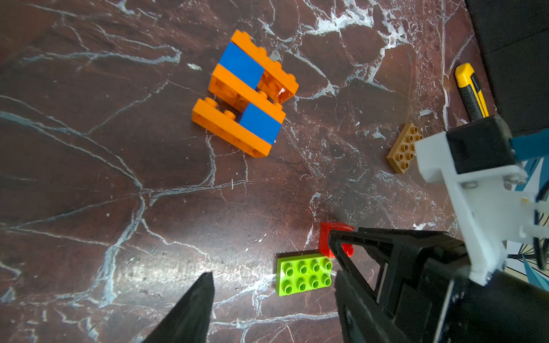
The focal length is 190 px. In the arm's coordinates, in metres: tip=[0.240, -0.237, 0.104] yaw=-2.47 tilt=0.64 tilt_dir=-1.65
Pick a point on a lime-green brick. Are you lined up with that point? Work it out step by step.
Lime-green brick: pixel (304, 273)
Spot straight below the gripper: (228, 228)
Gap right in the image ~ 0.073 m
Gap up in the image ~ -0.049 m
Image right, in the arm's axes = (cos(yaw), sin(yaw)) = (cos(-2.47), sin(-2.47)) = (-0.783, -0.622)
Image up, in the arm's axes = (-sin(yaw), cos(yaw)) = (0.622, -0.783)
Move = gap right * image right + gap up * image up = 0.073 * (-0.783, -0.622) + (-0.049) * (0.622, -0.783) = (-0.088, -0.007) m
Target = tip + move = (0.240, -0.237) + (-0.088, -0.007) = (0.152, -0.244) m
Distance to move = sqrt((-0.088)**2 + (-0.007)**2) = 0.088 m
Lined up (within 0.02 m)? 0.088 >= 0.02, so no
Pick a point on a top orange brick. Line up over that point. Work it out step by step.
Top orange brick: pixel (279, 85)
Spot straight below the gripper: (228, 228)
Gap right in the image ~ 0.038 m
Gap up in the image ~ 0.120 m
Image right, in the arm's axes = (cos(yaw), sin(yaw)) = (cos(-2.47), sin(-2.47)) = (-0.783, -0.622)
Image up, in the arm's axes = (-sin(yaw), cos(yaw)) = (0.622, -0.783)
Move = gap right * image right + gap up * image up = 0.038 * (-0.783, -0.622) + 0.120 * (0.622, -0.783) = (0.045, -0.118) m
Target = tip + move = (0.240, -0.237) + (0.045, -0.118) = (0.285, -0.355) m
Distance to move = sqrt(0.045**2 + (-0.118)**2) = 0.126 m
Lined up before the move (within 0.02 m)? 0.126 >= 0.02, so no
